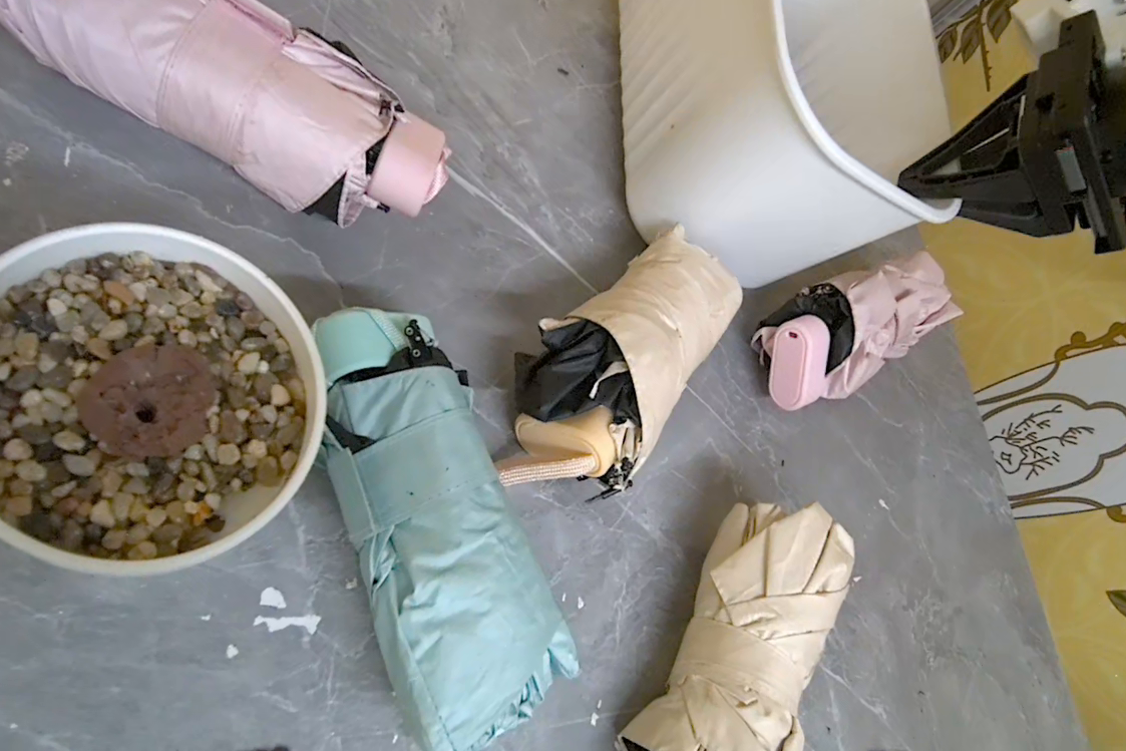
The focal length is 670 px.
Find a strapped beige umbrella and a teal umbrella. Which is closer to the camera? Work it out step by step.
Strapped beige umbrella: pixel (712, 747), depth: about 28.9 cm
Teal umbrella: pixel (471, 631), depth: about 24.4 cm
Depths: 24.4 < 28.9
Closer: teal umbrella
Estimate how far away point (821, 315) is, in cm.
42.1
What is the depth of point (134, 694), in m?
0.23
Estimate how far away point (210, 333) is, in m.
0.20
